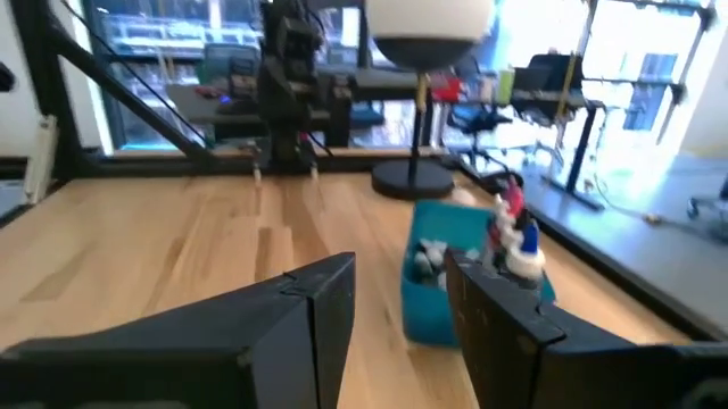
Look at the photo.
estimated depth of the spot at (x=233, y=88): 52.2 centimeters
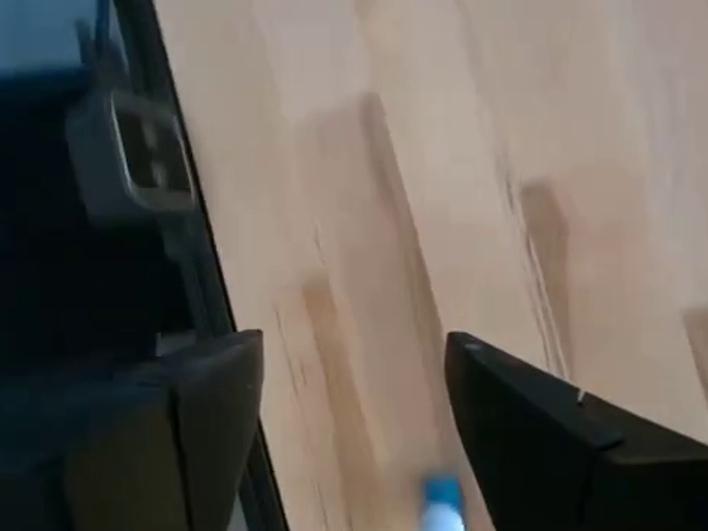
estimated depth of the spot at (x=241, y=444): 8.5 centimeters
